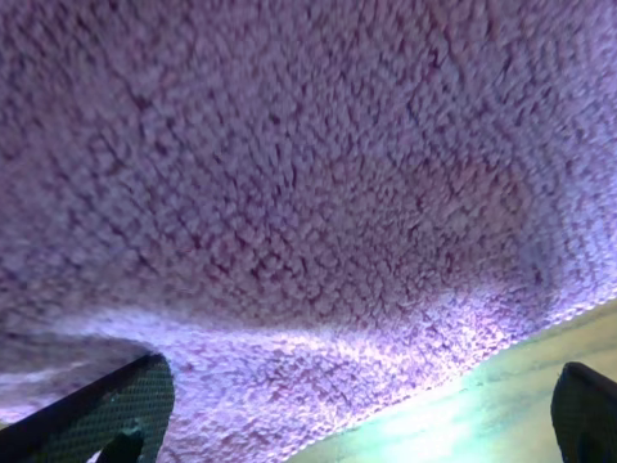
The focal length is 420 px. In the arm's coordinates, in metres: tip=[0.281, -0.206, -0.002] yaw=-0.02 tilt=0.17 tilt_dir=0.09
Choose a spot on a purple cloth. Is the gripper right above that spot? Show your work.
Purple cloth: at (302, 193)
Spot straight below the gripper: (350, 361)
Gap right in the image ≈ -0.010 m
Gap up in the image ≈ 0.043 m
Image right, in the arm's axes = (cos(yaw), sin(yaw)) = (cos(-0.02), sin(-0.02)) = (1.000, -0.020)
Image up, in the arm's axes = (-sin(yaw), cos(yaw)) = (0.020, 1.000)
Move = gap right · image right + gap up · image up = -0.010 · (1.000, -0.020) + 0.043 · (0.020, 1.000) = (-0.009, 0.043) m
New position = tip + move = (0.281, -0.206) + (-0.009, 0.043) = (0.272, -0.163) m
Length of the move = √((-0.009)² + 0.043²) = 0.044 m
Lined up (within 0.02 m)? 0.044 ≥ 0.02, so no
